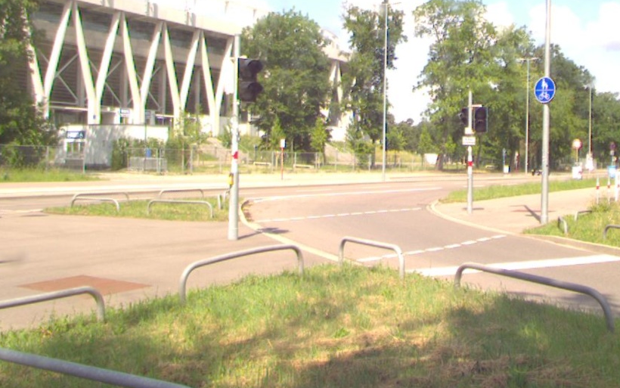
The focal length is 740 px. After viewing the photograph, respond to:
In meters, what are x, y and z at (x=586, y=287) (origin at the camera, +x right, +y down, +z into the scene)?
(3.32, 1.08, 8.67)

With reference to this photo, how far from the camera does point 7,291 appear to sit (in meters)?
8.41

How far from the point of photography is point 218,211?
19130 millimetres

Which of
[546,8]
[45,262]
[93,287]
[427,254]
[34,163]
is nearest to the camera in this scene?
[93,287]

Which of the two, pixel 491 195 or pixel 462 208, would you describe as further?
pixel 491 195

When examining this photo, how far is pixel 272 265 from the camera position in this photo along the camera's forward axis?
10.2 m

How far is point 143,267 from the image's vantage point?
1010cm

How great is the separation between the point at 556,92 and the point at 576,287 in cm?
938

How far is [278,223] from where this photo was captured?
681 inches

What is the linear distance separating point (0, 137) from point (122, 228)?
3840 centimetres

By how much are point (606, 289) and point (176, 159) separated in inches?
2450

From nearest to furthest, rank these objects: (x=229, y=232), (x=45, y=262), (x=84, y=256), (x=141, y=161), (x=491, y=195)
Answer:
(x=45, y=262)
(x=84, y=256)
(x=229, y=232)
(x=491, y=195)
(x=141, y=161)

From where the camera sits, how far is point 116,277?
9349 mm

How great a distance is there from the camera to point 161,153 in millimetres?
67278

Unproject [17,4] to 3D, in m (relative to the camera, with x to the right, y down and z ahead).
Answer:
(-19.25, -12.19, 50.93)

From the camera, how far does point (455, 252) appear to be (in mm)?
12207

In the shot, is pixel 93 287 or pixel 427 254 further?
pixel 427 254

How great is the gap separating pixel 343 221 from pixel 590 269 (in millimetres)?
8584

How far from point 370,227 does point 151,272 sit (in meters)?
8.00

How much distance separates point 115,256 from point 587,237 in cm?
881

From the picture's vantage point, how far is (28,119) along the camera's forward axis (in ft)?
163

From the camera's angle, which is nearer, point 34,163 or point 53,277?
point 53,277

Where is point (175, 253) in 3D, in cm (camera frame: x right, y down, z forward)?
(-197, 85, 1148)
